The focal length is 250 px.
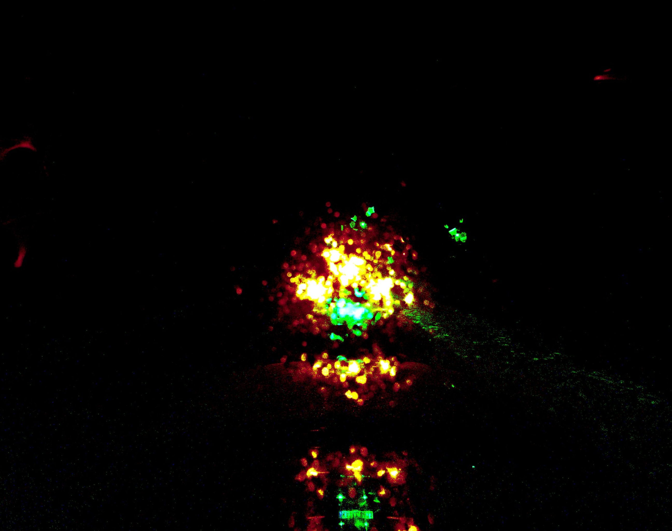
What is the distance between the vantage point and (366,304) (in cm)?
498

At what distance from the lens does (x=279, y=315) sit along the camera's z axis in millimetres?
7907

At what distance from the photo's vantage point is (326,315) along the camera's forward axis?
4933mm

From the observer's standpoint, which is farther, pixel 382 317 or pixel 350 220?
pixel 350 220

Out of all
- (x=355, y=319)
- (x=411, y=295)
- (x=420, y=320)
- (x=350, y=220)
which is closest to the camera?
(x=355, y=319)

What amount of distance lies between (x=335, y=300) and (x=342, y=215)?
48.8 metres

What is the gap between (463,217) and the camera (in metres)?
16.1

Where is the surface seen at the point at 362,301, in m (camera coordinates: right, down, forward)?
(0.43, 0.73, 4.99)

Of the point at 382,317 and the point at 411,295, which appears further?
the point at 411,295

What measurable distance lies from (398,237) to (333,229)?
84.0ft

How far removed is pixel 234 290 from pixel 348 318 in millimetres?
14201

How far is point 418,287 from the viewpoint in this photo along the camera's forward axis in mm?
12193

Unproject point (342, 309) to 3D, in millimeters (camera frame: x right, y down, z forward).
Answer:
(39, 874, 4927)

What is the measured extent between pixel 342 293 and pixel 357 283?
1.14 ft

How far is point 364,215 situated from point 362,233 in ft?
14.6

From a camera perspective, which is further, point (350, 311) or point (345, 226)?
point (345, 226)

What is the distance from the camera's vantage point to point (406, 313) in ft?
23.6

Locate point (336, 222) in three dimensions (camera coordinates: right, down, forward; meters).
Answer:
(-0.77, -8.15, 50.47)

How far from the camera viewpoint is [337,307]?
4.95 metres

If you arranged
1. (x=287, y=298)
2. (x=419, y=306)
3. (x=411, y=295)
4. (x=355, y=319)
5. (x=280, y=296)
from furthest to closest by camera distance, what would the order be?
1. (x=280, y=296)
2. (x=287, y=298)
3. (x=411, y=295)
4. (x=419, y=306)
5. (x=355, y=319)

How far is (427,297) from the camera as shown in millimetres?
10063

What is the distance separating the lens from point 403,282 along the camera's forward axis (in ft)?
51.8

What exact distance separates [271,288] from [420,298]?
11.9m
